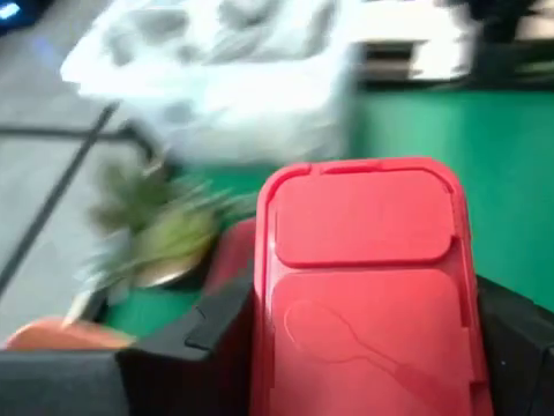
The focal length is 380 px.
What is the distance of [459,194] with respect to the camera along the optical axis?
80mm

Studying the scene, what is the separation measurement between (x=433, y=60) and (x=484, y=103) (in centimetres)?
7.9

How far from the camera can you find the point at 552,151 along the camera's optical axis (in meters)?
0.360

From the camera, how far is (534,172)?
1.168 feet

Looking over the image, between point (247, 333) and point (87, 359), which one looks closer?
point (87, 359)

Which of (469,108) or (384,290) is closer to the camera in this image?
(384,290)

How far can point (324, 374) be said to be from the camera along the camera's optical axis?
0.240 ft

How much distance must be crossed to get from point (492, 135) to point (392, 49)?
0.551ft

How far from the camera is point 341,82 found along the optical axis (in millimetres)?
337

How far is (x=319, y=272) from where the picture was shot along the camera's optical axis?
0.266 feet

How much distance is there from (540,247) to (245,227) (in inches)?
10.79

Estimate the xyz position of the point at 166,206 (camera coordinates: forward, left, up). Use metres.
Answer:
(0.375, 0.105, 0.002)

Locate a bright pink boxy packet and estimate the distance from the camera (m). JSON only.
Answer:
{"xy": [364, 277], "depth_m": 0.077}

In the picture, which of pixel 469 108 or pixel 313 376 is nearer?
pixel 313 376

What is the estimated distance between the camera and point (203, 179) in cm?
45.9

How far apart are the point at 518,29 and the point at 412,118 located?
0.443ft

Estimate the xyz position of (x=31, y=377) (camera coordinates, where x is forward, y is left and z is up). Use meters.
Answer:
(0.038, 0.023, -0.016)

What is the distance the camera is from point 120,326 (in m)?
0.412
